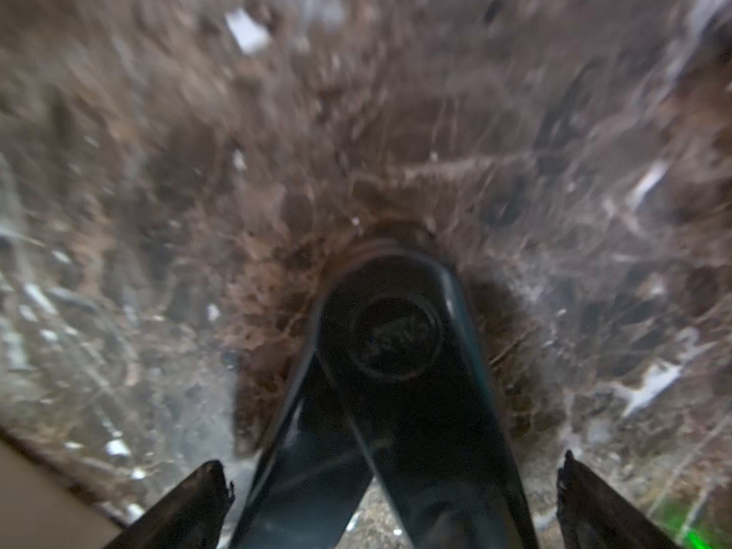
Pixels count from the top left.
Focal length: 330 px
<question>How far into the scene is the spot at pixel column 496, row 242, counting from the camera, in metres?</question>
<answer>0.081</answer>
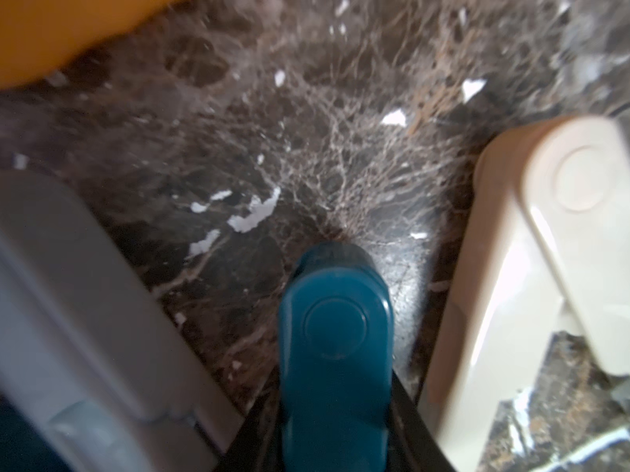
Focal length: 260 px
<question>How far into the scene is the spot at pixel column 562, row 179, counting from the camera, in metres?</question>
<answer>0.066</answer>
